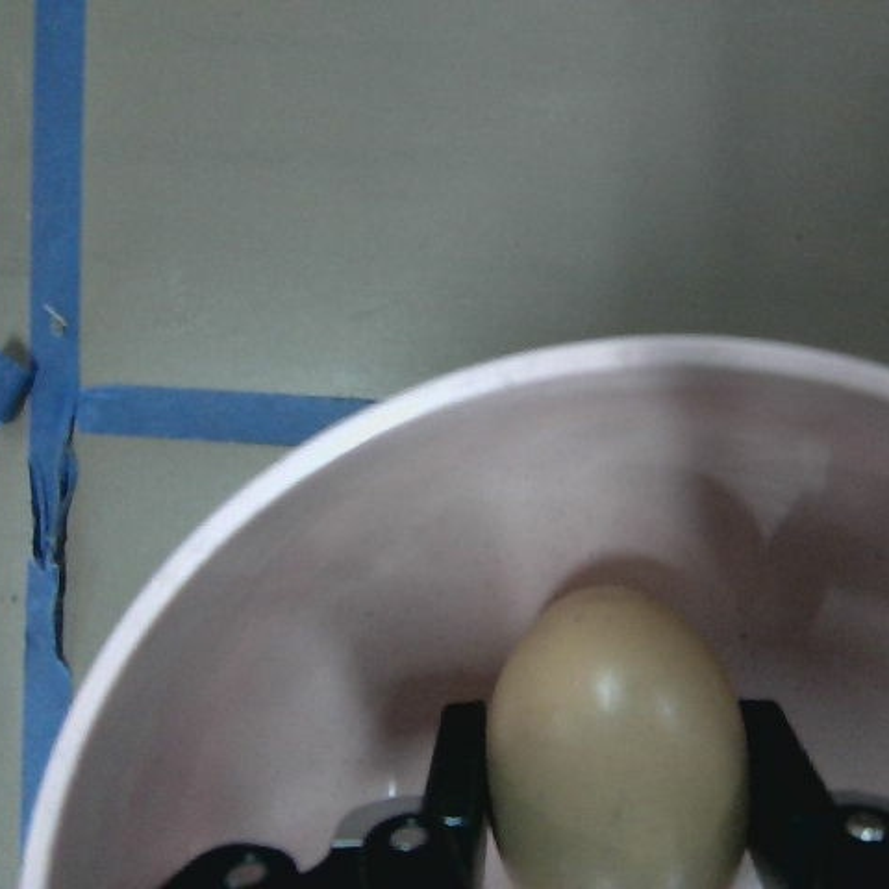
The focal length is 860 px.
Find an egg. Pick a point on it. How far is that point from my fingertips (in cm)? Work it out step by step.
Where the fingertips would meet: pixel (608, 755), depth ≈ 16.0 cm
Egg: pixel (617, 741), depth ≈ 12.7 cm
Ahead = object depth - fingertip depth = 12.7 - 16.0 = -3.3 cm
Right of the fingertips ≈ -0.1 cm
Down from the fingertips ≈ -1.4 cm
Straight-line distance = √(ahead² + right² + down²) = √((-3.3)² + (-0.1)² + (-1.4)²) = 3.6 cm
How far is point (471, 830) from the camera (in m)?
0.122
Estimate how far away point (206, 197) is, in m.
0.161
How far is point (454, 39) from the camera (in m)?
0.157
